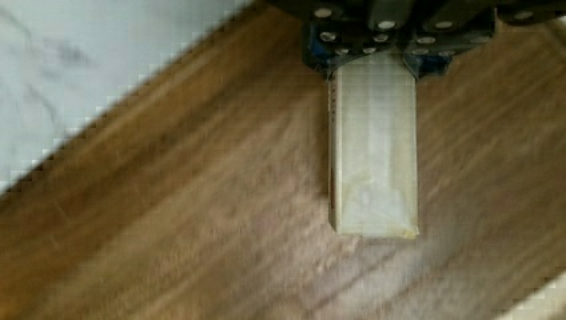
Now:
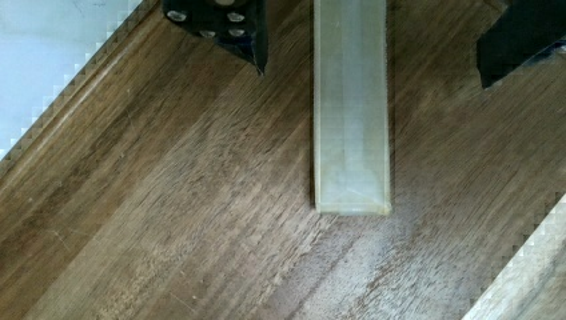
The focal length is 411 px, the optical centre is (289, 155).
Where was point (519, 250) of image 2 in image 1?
[539, 292]
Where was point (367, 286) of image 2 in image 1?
[397, 292]
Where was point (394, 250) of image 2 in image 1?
[428, 268]
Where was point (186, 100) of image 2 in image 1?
[270, 95]
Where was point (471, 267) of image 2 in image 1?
[492, 297]
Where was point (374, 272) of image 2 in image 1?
[406, 283]
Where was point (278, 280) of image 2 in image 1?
[320, 270]
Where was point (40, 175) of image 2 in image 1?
[132, 134]
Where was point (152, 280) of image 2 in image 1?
[212, 245]
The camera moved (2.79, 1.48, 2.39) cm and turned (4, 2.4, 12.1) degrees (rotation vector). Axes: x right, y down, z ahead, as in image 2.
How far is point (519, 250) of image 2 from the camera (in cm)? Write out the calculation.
Match in image 1: (539, 292)
Lens distortion: small
With the camera's turn undone = (539, 292) rotated by (-4, -2.4, -12.1) degrees = (547, 266)
Parallax in x = 547 - 519 = 28 px
Pixels from centre = 547 - 289 = 258 px
Depth = (focal length × move right - pixels from centre × move ahead) / parallax = (411 × 2.79 - 258 × 2.39) / 28 = (1146.69 - 616.62) / 28 = 530.07 / 28 = 18.9 cm
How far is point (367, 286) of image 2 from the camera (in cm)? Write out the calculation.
Match in image 1: (397, 292)
Lens distortion: small
With the camera's turn undone = (397, 292) rotated by (-4, -2.4, -12.1) degrees = (411, 298)
Parallax in x = 411 - 367 = 44 px
Pixels from centre = 411 - 289 = 122 px
Depth = (focal length × move right - pixels from centre × move ahead) / parallax = (411 × 2.79 - 122 × 2.39) / 44 = (1146.69 - 291.58) / 44 = 855.11 / 44 = 19.4 cm
